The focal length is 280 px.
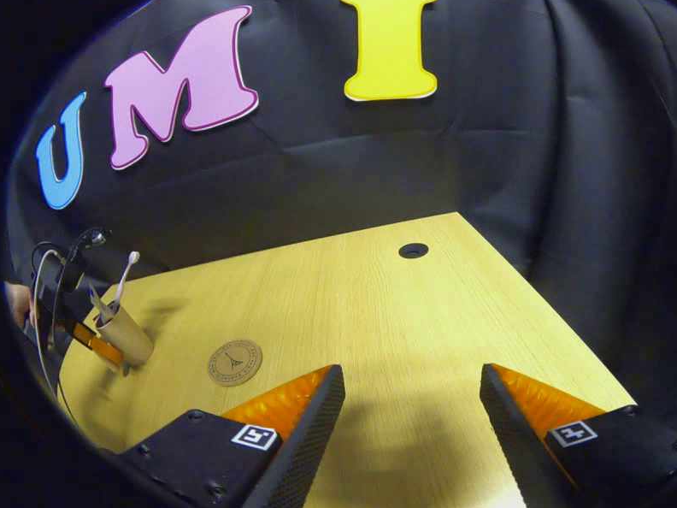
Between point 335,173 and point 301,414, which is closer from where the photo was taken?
point 301,414

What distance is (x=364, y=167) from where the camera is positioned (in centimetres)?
51.6

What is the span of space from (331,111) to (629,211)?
0.580 m

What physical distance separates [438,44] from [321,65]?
0.212m

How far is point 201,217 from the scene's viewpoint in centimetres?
57.3

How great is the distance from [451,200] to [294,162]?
1.153 ft

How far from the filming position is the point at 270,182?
0.533 metres

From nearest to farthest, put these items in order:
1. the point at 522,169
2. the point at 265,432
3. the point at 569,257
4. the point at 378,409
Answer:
1. the point at 265,432
2. the point at 378,409
3. the point at 569,257
4. the point at 522,169

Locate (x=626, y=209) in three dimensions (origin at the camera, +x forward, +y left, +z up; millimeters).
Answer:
(270, -483, 91)

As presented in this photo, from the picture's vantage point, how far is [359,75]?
0.389 metres

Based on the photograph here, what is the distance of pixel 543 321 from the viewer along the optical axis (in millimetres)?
258

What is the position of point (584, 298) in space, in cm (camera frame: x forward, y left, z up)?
(39.9, -50.5, -11.4)

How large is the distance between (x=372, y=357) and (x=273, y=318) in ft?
0.616

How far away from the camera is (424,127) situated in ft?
1.484

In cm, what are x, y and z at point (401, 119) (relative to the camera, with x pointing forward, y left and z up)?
(44.5, -10.2, 28.4)

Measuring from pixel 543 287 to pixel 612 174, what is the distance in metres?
0.343

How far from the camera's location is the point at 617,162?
0.258 m

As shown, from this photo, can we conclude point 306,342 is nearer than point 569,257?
Yes

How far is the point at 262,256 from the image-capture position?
2.054ft

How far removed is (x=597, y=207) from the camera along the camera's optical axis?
0.327 m

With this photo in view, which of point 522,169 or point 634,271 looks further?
point 522,169

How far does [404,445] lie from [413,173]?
0.521m

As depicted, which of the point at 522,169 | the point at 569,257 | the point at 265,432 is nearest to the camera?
the point at 265,432
